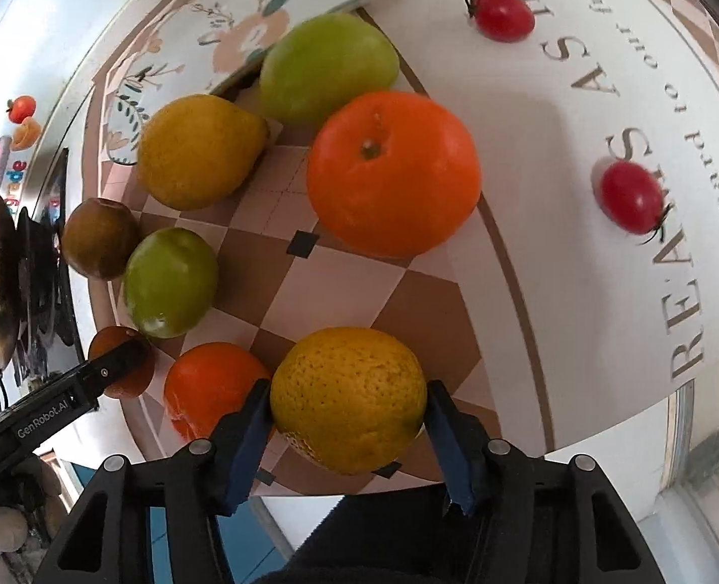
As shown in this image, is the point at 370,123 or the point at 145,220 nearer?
the point at 370,123

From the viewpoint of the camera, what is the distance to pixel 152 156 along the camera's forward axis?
0.346 feet

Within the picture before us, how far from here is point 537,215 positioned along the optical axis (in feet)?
0.366

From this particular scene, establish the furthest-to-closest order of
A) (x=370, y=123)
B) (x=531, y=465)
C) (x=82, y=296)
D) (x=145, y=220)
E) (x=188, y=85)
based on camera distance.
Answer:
1. (x=82, y=296)
2. (x=145, y=220)
3. (x=188, y=85)
4. (x=370, y=123)
5. (x=531, y=465)

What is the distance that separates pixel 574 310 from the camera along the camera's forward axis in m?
0.108

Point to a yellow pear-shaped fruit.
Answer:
(197, 150)

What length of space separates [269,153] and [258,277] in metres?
0.068

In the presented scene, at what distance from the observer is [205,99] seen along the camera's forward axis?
0.109 m

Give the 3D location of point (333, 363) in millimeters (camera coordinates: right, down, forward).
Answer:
(-8, 22, 95)

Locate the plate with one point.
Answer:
(230, 30)

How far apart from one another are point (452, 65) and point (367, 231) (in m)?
0.103

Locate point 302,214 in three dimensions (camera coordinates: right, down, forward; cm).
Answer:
(-2.7, -3.8, 14.6)

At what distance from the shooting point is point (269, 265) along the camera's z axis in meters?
0.154

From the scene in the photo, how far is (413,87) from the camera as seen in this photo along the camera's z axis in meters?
0.124

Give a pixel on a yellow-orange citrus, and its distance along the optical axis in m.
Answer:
(347, 399), 0.090 m

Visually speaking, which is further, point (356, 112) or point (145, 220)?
point (145, 220)

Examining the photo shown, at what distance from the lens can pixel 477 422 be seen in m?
0.086

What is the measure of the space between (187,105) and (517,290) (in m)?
0.164

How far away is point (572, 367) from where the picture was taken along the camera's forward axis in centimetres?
10.9

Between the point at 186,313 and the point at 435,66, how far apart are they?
17.4 centimetres
